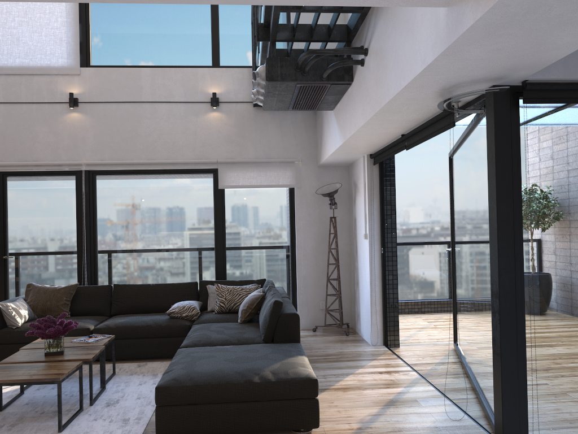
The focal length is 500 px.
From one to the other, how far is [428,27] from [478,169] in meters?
1.42

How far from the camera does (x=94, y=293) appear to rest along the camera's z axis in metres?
5.63

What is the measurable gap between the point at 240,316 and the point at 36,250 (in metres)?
2.97

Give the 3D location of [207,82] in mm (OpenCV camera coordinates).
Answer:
(-1017, -1768, 6241)

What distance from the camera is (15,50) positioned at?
238 inches

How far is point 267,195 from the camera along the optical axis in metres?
6.37

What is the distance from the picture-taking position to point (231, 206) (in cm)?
633

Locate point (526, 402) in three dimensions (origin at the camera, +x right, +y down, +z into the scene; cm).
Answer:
(135, 100, 283)

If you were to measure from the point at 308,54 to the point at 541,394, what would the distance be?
270 centimetres

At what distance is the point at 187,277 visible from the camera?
20.6ft

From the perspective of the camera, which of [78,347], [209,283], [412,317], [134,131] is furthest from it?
[412,317]

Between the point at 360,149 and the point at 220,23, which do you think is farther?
the point at 220,23

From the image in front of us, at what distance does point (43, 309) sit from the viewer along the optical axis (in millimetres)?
5347

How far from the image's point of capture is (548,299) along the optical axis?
287 centimetres

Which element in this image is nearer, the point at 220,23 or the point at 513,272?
the point at 513,272

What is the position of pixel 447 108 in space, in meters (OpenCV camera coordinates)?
(0.98, -0.72, 3.08)

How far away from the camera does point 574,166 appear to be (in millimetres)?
2892

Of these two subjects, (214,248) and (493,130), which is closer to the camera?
(493,130)

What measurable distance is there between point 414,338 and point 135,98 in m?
4.43

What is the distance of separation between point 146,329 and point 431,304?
4.35m

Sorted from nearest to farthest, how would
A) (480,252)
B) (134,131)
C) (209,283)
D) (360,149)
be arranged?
1. (480,252)
2. (360,149)
3. (209,283)
4. (134,131)

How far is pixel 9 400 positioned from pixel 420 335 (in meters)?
4.27

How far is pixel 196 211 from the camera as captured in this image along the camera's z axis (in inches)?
248
